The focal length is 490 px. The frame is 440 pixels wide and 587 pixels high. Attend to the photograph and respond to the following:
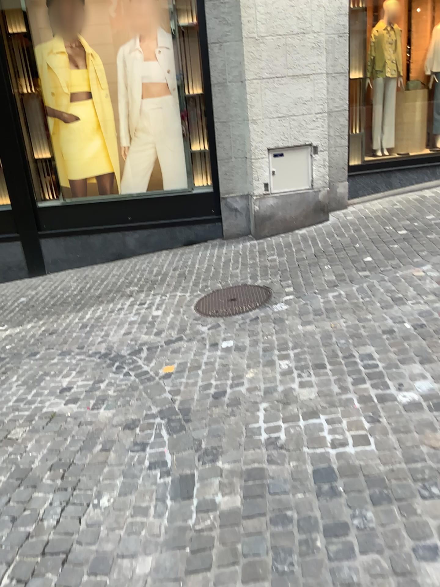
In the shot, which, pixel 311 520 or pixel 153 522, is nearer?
pixel 311 520

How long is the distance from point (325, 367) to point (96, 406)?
1.48 metres

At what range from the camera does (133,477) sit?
236 cm

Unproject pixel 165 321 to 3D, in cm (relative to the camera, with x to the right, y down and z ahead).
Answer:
(-50, 31, 448)

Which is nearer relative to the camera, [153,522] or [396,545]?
[396,545]

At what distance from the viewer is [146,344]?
4047 mm

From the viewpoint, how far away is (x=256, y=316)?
4.14m

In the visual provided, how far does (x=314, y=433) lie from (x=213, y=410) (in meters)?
0.66

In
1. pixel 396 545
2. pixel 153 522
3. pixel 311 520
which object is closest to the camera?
pixel 396 545

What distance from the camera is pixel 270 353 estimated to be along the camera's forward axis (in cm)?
341

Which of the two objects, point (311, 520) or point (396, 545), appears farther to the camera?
point (311, 520)

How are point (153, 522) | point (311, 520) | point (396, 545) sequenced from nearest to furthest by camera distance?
point (396, 545) → point (311, 520) → point (153, 522)

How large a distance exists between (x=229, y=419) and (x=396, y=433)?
0.88 meters

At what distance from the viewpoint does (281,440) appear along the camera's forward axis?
242 centimetres

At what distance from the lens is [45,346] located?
439cm

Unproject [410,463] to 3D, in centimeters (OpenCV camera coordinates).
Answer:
(82, 76, 209)

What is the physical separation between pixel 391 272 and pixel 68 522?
338cm

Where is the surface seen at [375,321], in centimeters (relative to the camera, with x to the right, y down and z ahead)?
(114, 25, 352)

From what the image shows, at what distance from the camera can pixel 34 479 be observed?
242 centimetres

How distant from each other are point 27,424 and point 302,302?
234cm

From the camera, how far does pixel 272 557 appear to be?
1770 mm

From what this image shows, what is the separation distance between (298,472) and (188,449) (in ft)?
2.02

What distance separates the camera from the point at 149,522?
205cm
